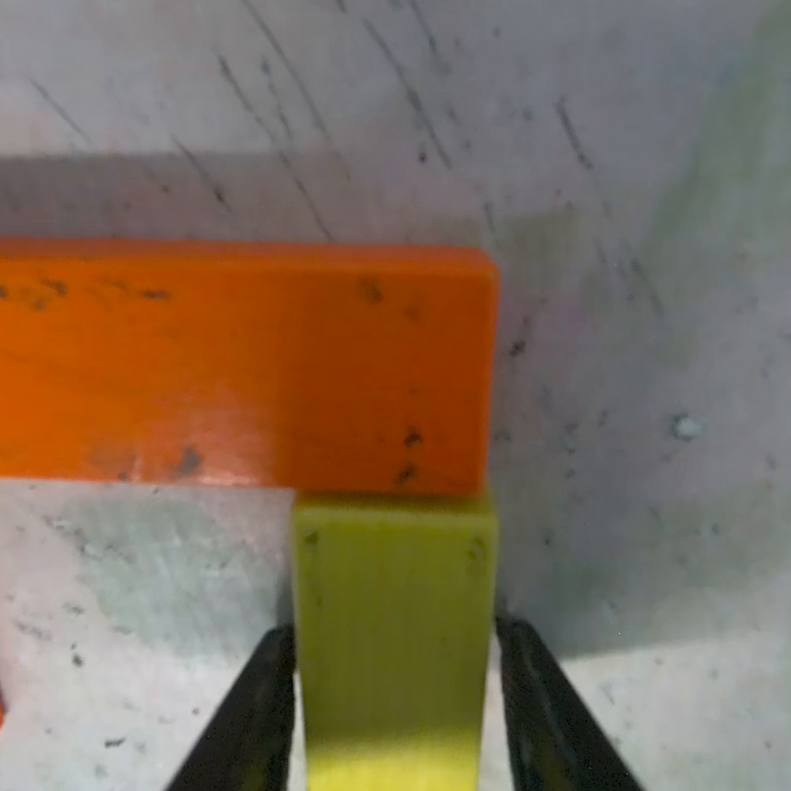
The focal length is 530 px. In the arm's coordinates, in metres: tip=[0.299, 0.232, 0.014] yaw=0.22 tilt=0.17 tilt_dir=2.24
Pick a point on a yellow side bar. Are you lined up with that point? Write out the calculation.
Yellow side bar: pixel (394, 577)
Spot straight below the gripper: (388, 648)
Gap right in the image ≈ 0.002 m
Gap up in the image ≈ 0.027 m
Image right, in the arm's axes = (cos(yaw), sin(yaw)) = (cos(0.22), sin(0.22)) = (0.976, 0.218)
Image up, in the arm's axes = (-sin(yaw), cos(yaw)) = (-0.218, 0.976)
Move = gap right * image right + gap up * image up = 0.002 * (0.976, 0.218) + 0.027 * (-0.218, 0.976) = (-0.004, 0.027) m
New position = tip + move = (0.299, 0.232) + (-0.004, 0.027) = (0.295, 0.259) m
Distance to move = sqrt((-0.004)^2 + 0.027^2) = 0.027 m
Lined up (within 0.02 m)? 0.027 >= 0.02, so no
